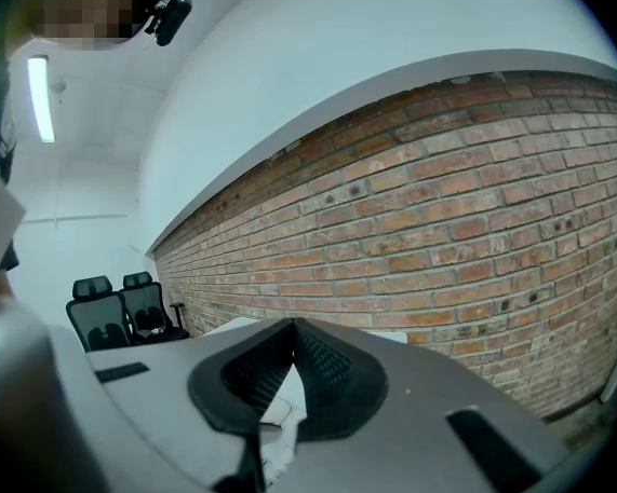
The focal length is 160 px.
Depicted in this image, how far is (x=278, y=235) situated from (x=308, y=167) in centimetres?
28.1

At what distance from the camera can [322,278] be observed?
561 mm

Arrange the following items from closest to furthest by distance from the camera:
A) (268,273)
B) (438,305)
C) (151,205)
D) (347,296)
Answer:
(438,305), (347,296), (268,273), (151,205)

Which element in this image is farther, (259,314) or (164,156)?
(164,156)

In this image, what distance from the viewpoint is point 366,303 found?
493 millimetres

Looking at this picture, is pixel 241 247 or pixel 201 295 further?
pixel 201 295

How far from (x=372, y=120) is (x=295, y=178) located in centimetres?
32.1

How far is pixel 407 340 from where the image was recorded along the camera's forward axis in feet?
1.43

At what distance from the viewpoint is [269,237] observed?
0.66 metres

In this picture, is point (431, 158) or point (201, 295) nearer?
point (431, 158)

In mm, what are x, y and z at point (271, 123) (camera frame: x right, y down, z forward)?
(-107, -375, 416)

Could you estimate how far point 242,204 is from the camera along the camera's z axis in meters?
0.72

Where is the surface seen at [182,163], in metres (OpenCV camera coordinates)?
(-0.770, -0.510, 0.767)

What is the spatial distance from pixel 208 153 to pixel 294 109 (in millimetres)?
481

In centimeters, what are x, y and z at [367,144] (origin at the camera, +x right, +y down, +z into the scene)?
(18.2, -30.5, 42.7)

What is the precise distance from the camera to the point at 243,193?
709mm

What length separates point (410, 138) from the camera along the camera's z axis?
0.37 metres

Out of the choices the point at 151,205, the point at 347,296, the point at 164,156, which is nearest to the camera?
the point at 347,296

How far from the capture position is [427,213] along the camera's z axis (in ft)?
1.25

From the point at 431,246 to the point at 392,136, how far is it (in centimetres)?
32.7

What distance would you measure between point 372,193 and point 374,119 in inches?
9.28

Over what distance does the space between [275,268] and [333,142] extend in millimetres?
519

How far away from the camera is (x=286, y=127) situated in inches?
16.29
